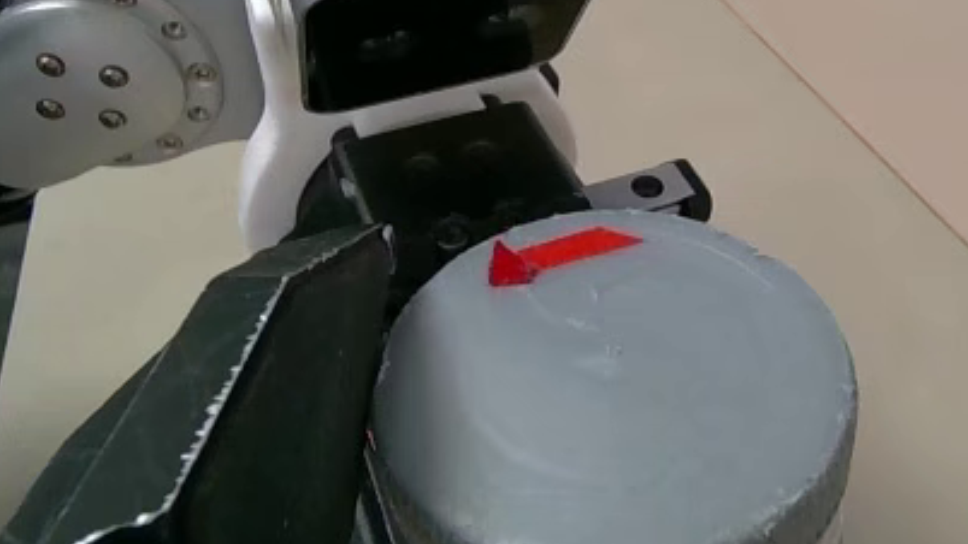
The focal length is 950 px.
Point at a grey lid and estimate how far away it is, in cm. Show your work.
Pixel: (612, 441)
Opposite edges: (376, 424), (853, 424)
Size in pixels = 853 - 376 = 477 px
Physical size ≈ 4.6 cm
Distance = focal length · physical size / size in pixels = 950 · 4.6 / 477 = 9.2 cm
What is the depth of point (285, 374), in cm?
6.9
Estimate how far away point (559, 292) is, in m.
0.101
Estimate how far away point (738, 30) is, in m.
0.580
